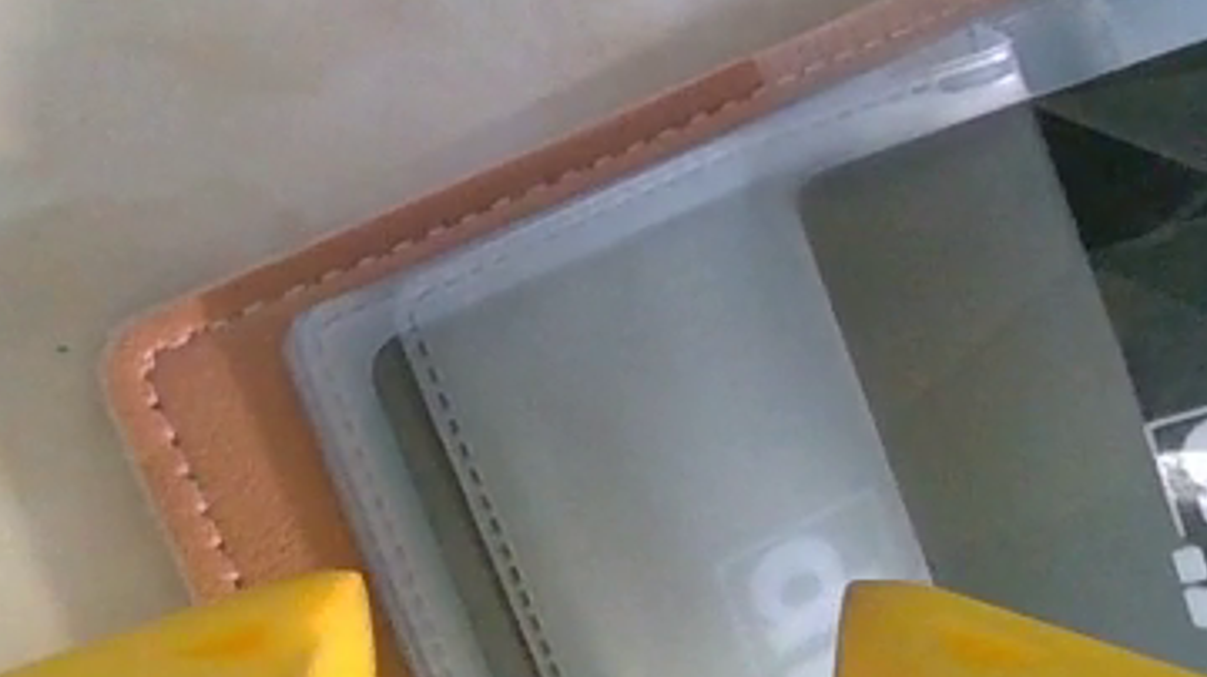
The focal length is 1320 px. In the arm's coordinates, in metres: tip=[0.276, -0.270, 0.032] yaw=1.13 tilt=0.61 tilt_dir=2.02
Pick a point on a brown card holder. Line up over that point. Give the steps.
Brown card holder: at (202, 393)
Where the gripper would land: (556, 602)
Error right in the picture: about -0.026 m
Error up in the picture: about 0.017 m
Picture right, in the arm's axes = (cos(yaw), sin(yaw)) = (cos(1.13), sin(1.13)) = (0.427, 0.904)
Picture up, in the arm's axes = (-sin(yaw), cos(yaw)) = (-0.904, 0.427)
Move = error right * picture right + error up * picture up = -0.026 * (0.427, 0.904) + 0.017 * (-0.904, 0.427) = (-0.026, -0.016) m
Target = tip + move = (0.276, -0.270) + (-0.026, -0.016) = (0.250, -0.286) m
Length of the move = sqrt((-0.026)^2 + (-0.016)^2) = 0.031 m
Lined up to begin with (within 0.02 m)? 0.031 >= 0.02, so no
